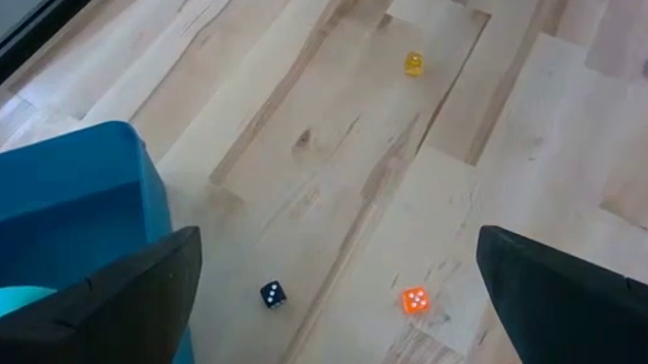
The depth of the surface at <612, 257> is 11.4 in.
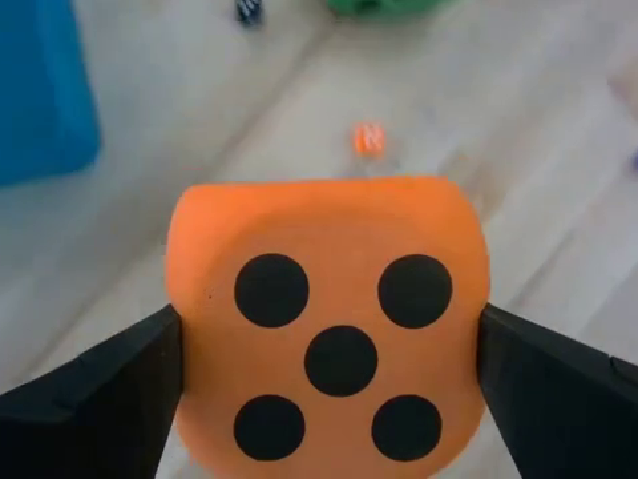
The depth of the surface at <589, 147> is 10.7 in.
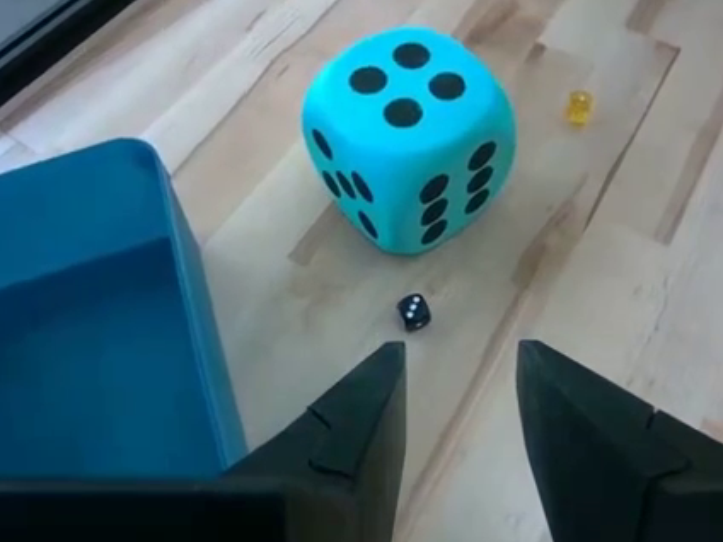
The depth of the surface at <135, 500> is 1.4 in.
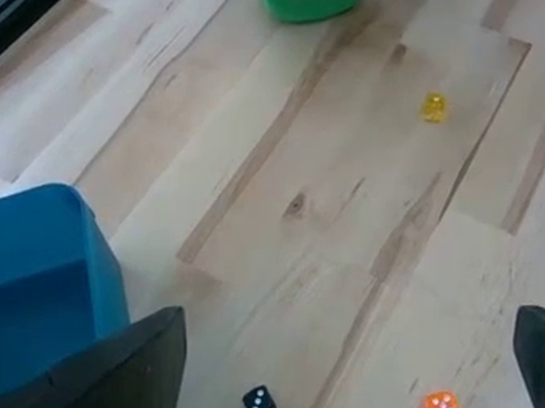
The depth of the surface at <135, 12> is 17.2 in.
